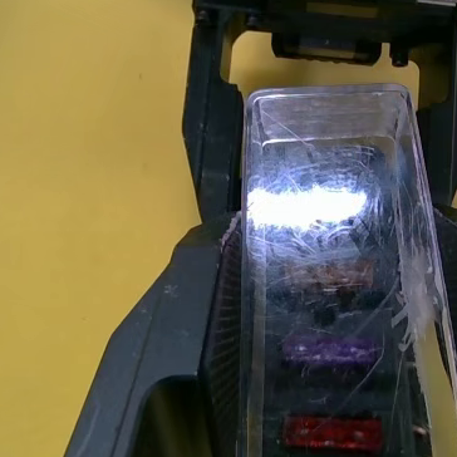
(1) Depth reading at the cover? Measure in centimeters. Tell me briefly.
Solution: Close to 9.2cm.
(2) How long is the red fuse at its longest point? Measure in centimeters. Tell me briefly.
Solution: 1.6cm end to end.
